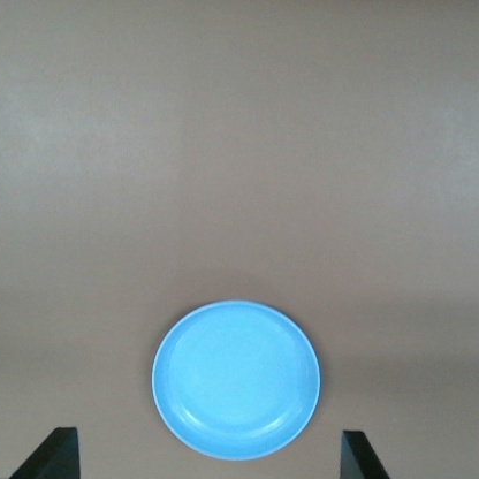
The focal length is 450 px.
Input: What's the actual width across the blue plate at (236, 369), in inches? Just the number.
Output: 7.8
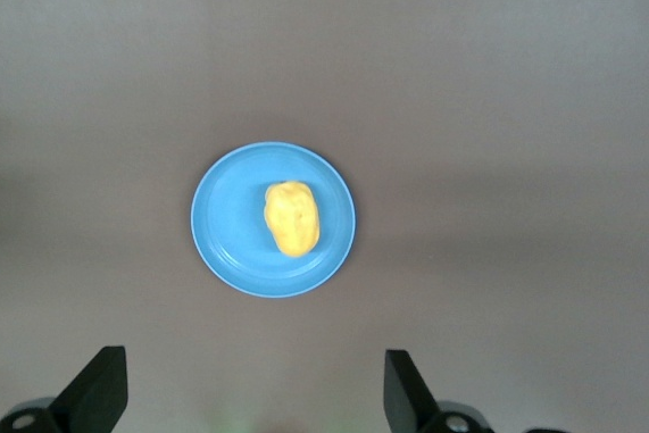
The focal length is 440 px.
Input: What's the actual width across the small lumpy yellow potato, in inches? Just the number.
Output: 2.3
